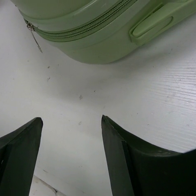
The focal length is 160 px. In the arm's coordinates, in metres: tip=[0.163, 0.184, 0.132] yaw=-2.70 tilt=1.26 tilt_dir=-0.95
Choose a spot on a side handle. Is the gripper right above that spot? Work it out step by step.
Side handle: at (150, 24)
Going straight down, the gripper lands at: (110, 133)
Error right in the picture ≈ 0.079 m
Error up in the picture ≈ 0.092 m
Picture right, in the arm's axes = (cos(yaw), sin(yaw)) = (cos(-2.70), sin(-2.70)) = (-0.904, -0.427)
Picture up, in the arm's axes = (-sin(yaw), cos(yaw)) = (0.427, -0.904)
Move = error right × picture right + error up × picture up = 0.079 × (-0.904, -0.427) + 0.092 × (0.427, -0.904) = (-0.032, -0.117) m
Target = tip + move = (0.163, 0.184) + (-0.032, -0.117) = (0.131, 0.067) m
Distance to move = √((-0.032)² + (-0.117)²) = 0.121 m
Lined up (within 0.02 m)? 0.121 ≥ 0.02, so no
